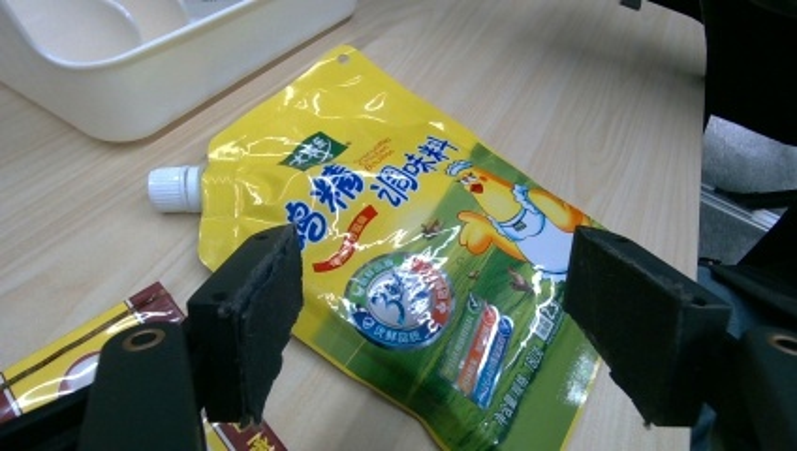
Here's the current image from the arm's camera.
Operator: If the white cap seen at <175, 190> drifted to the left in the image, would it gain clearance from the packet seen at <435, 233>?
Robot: yes
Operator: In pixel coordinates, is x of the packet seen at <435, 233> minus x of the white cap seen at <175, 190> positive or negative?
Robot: positive
